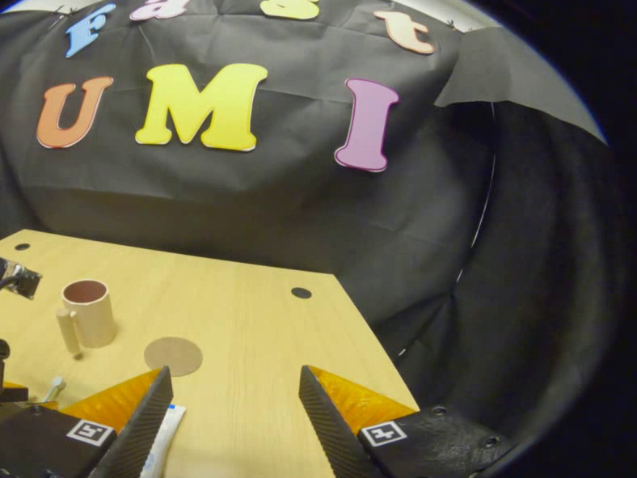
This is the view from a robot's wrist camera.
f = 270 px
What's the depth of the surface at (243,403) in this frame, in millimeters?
The camera is 271 mm from the surface at (243,403).
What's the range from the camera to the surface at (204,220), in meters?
The camera is 0.661 m from the surface at (204,220).
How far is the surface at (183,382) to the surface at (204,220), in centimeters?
My estimate is 50.8 cm.
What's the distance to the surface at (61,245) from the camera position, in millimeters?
Its depth is about 473 mm.
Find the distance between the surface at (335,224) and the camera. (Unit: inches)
Estimated at 29.1 in.
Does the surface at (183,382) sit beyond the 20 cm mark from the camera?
yes
